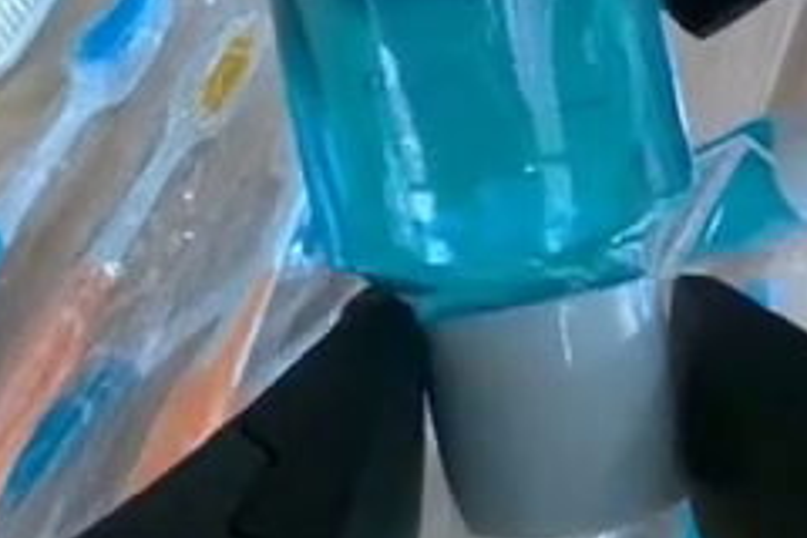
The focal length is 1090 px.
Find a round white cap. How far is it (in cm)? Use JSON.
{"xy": [553, 388], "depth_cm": 8.7}
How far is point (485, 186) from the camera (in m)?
0.086
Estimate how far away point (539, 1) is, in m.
0.086
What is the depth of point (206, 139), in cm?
23.2
